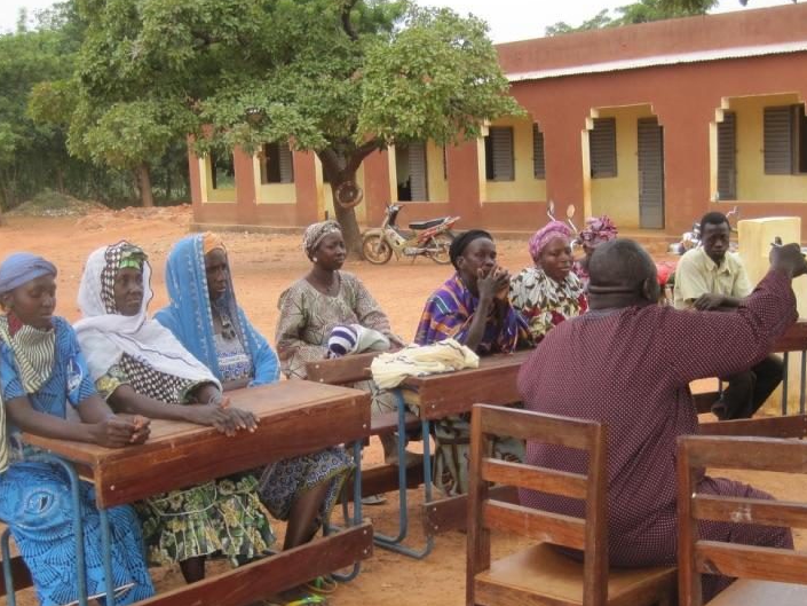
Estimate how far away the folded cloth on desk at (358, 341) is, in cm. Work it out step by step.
Opposite edges: (326, 344), (388, 336)
Physical span ≈ 31.2 cm
Span in the image = √((388 - 326)² + (344 - 336)²) = 63 px
Focal length ≈ 1200 px
Depth = focal length · physical span / span in the image = 1200 · 31.2 / 63 = 594.3 cm
